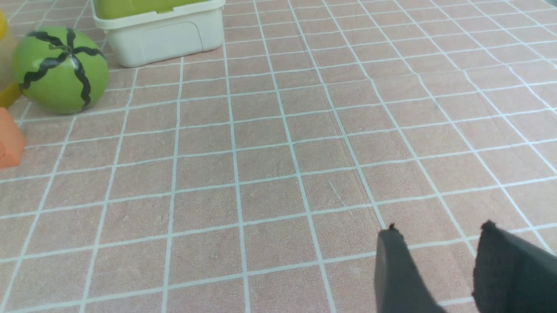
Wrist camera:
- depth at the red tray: red tray not visible
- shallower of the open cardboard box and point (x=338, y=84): open cardboard box not found
